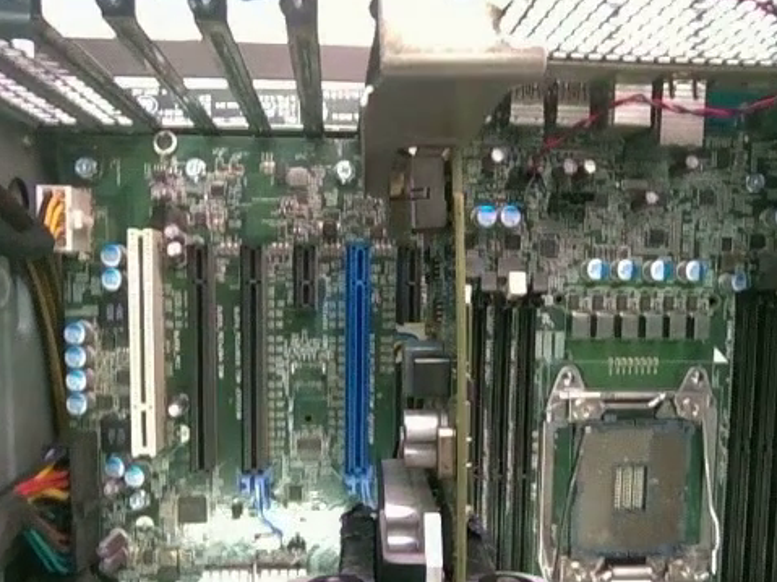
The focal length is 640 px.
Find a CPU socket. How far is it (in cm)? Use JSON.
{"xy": [635, 477], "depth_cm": 26.9}
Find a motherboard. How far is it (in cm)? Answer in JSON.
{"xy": [289, 427], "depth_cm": 25.8}
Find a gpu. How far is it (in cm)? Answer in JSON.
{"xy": [422, 500], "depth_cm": 12.9}
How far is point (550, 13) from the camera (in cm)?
18.1
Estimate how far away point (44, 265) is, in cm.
23.4
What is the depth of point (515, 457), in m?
0.264
